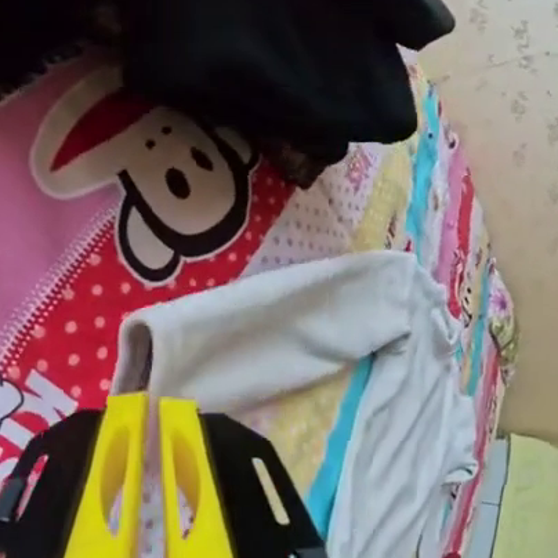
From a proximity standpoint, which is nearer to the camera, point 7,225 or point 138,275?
point 7,225

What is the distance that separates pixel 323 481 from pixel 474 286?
1.218 metres

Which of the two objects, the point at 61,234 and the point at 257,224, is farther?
the point at 257,224

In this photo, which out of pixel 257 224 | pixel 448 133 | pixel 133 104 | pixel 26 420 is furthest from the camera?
pixel 448 133

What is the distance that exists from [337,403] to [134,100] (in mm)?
446

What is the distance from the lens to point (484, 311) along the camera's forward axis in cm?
159.0

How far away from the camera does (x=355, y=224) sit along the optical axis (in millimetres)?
623

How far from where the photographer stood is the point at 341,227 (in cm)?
58.3

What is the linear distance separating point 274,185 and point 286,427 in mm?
280

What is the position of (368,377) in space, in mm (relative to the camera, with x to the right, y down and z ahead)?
(147, 149, 619)

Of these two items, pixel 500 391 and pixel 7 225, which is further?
pixel 500 391

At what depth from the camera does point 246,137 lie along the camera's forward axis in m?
0.441

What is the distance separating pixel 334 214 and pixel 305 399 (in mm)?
262

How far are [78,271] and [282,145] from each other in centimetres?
25.2

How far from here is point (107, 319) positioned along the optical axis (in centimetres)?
26.8

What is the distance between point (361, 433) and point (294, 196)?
0.349 metres

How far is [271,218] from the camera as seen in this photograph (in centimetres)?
45.0

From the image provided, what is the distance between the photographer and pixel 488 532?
6.387 ft

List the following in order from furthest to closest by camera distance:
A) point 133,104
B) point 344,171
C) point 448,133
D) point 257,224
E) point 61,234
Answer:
point 448,133, point 344,171, point 257,224, point 133,104, point 61,234

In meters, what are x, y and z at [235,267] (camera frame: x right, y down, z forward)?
(-0.042, -0.012, 0.391)

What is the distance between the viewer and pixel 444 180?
1280mm

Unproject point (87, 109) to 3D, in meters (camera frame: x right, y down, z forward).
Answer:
(-0.142, -0.149, 0.290)

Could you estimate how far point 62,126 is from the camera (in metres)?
0.270
